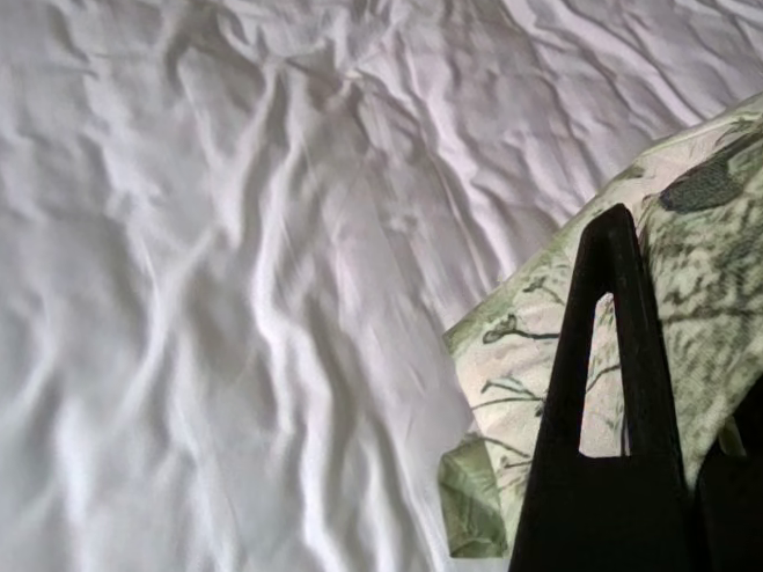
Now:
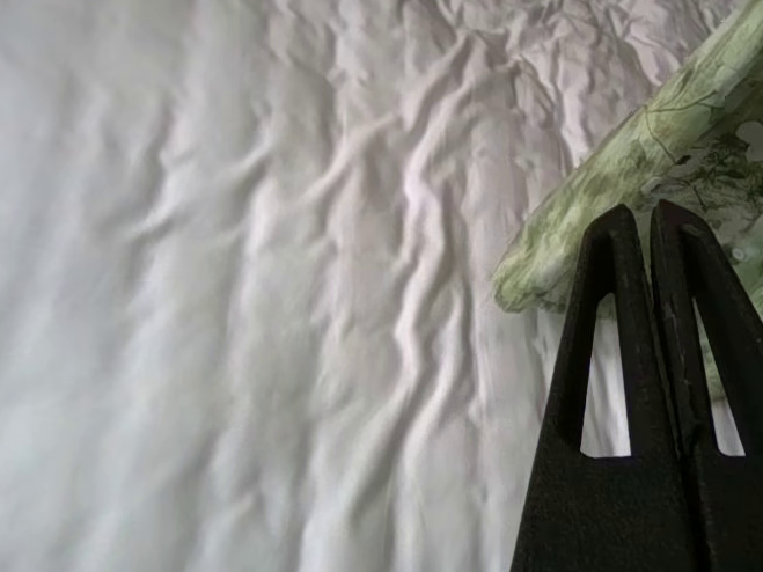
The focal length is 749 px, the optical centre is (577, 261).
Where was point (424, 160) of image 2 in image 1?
[271, 279]
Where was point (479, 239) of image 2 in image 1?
[375, 352]
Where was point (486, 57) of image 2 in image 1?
[310, 94]
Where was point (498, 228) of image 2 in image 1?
[394, 327]
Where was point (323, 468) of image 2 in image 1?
out of view
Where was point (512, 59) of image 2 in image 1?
[346, 80]
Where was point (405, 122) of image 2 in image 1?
[230, 234]
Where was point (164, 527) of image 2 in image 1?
out of view
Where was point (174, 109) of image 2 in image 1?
out of view
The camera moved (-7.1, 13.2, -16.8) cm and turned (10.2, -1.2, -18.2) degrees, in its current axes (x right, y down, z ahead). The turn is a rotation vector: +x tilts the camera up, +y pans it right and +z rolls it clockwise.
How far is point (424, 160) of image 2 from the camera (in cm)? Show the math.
Same point in image 1: (271, 279)
Lens distortion: small
With the camera's turn undone = (271, 279) rotated by (-10.2, 1.2, 18.2) degrees = (275, 316)
Parallax in y = 316 - 160 = 156 px
Pixels from centre = 316 - 261 = 55 px
Depth = (focal length * move down - pixels from centre * move ahead) / parallax = (749 * 13.2 - 55 * (-16.8)) / 156 = (9886.8 - (-924)) / 156 = 10810.8 / 156 = 69.3 cm
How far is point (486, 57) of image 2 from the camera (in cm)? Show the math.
Same point in image 1: (310, 94)
Lens distortion: small
With the camera's turn undone = (310, 94) rotated by (-10.2, 1.2, 18.2) degrees = (378, 159)
Parallax in x = 378 - 486 = -108 px
Pixels from centre = 378 - 577 = -199 px
Depth = (focal length * move right - pixels from centre * move ahead) / parallax = (749 * (-7.1) - (-199) * (-16.8)) / (-108) = (-5317.9 - 3343.2) / (-108) = -8661.1 / (-108) = 80.2 cm
